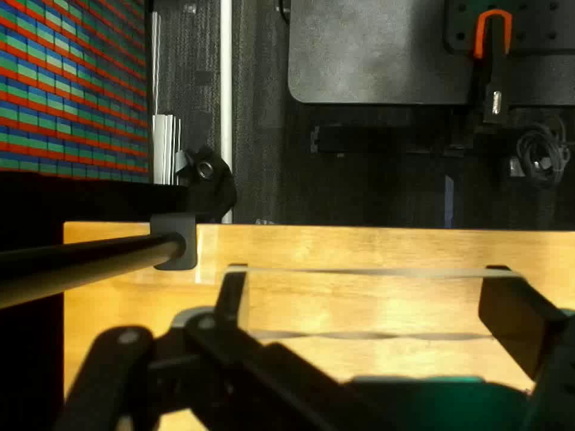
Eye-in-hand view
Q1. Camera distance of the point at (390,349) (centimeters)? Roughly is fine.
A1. 43 centimeters

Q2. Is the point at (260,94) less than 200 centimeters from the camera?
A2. yes

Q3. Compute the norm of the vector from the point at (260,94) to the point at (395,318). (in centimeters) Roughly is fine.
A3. 113 centimeters

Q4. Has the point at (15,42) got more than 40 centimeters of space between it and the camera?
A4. yes

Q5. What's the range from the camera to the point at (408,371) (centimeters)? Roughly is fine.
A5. 42 centimeters

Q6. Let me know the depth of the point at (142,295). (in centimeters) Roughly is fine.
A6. 46 centimeters

